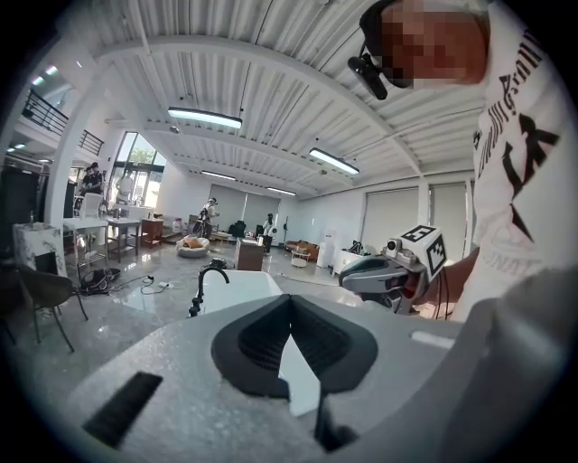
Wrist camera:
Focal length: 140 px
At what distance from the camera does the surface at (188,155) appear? roughly 346 cm
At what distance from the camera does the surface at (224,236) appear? roughly 541 cm
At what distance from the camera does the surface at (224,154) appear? roughly 342 cm
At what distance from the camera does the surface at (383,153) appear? roughly 222 cm
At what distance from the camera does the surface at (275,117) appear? roughly 189 cm
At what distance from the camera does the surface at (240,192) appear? roughly 558 cm
